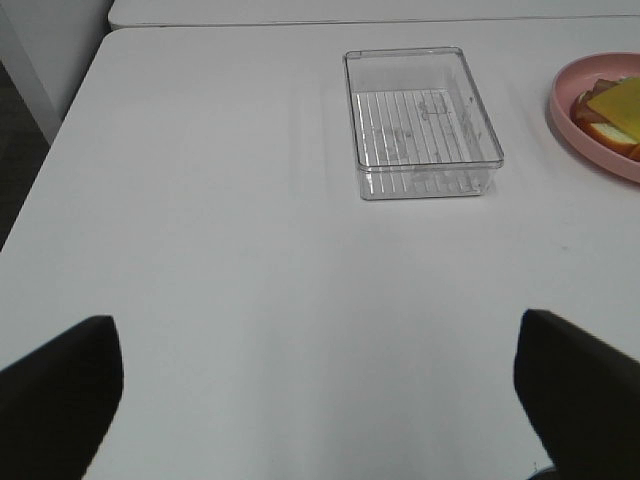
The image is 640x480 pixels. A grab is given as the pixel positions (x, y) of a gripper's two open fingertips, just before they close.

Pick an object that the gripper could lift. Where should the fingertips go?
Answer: [[440, 106], [493, 109]]

